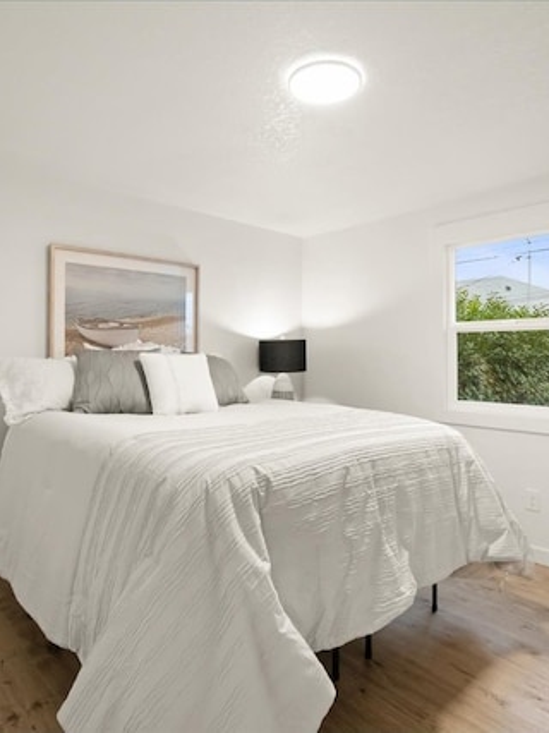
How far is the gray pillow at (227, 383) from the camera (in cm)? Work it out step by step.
Edges: (218, 356), (231, 405)
Real span ~ 31.8 cm
Apparent span = sqrt((231 - 218)**2 + (405 - 356)**2) = 51 px
Focal length ~ 500 px
Distance = focal length * real span / apparent span = 500 * 31.8 / 51 = 311.8 cm
